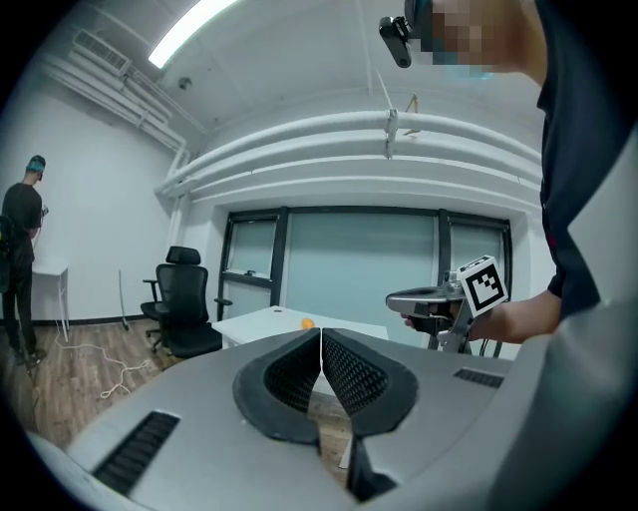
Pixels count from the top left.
From the viewpoint of this shot, is pixel (382, 149) under 2 m away?
yes
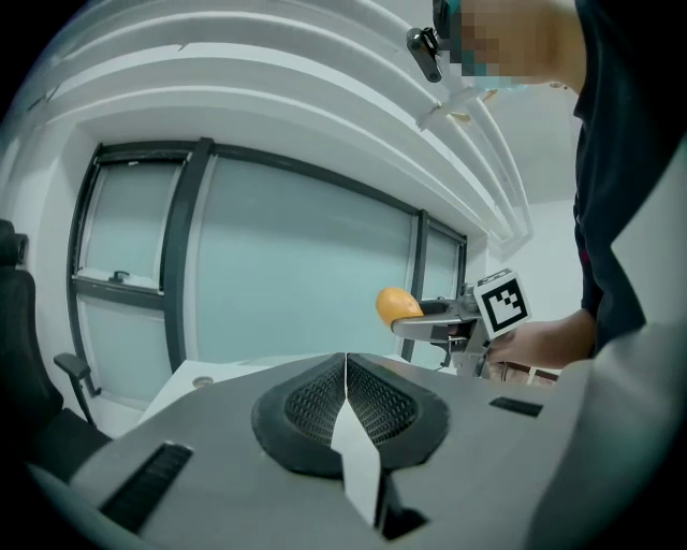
From the viewpoint of this shot, is pixel (292, 300) under 2 m away?
yes
